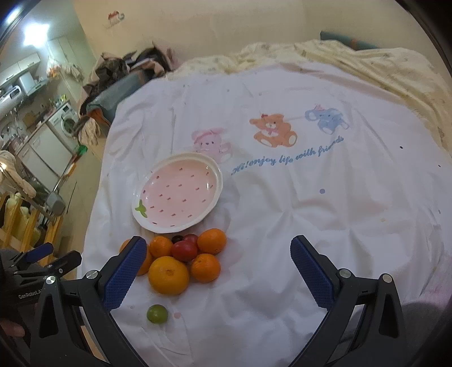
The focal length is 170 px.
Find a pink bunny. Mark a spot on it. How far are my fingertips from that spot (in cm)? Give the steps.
Where the fingertips would meet: pixel (220, 236), depth ≈ 12.9 cm
Pink bunny: pixel (208, 140), depth ≈ 43.5 cm
Ahead = object depth − fingertip depth = 43.5 − 12.9 = 30.6 cm
Right of the fingertips ≈ -3.0 cm
Down from the fingertips ≈ -15.7 cm
Straight-line distance = √(ahead² + right² + down²) = √(30.6² + (-3.0)² + (-15.7)²) = 34.5 cm
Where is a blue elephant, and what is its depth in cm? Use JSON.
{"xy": [330, 119], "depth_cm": 36.3}
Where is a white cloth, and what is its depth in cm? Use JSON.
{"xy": [229, 316], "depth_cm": 18.1}
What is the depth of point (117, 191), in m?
0.372
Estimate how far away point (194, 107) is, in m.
0.548
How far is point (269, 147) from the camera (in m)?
0.362
